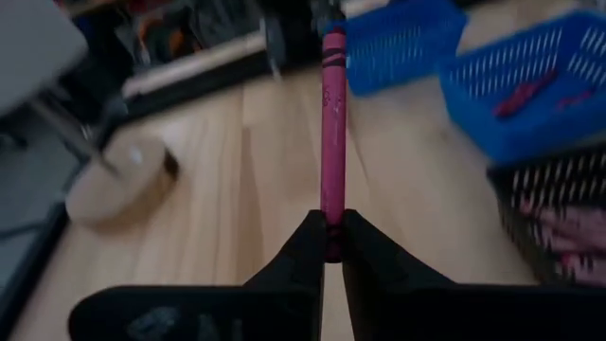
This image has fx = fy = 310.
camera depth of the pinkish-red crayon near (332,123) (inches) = 3.8
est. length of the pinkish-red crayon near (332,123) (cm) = 7.6
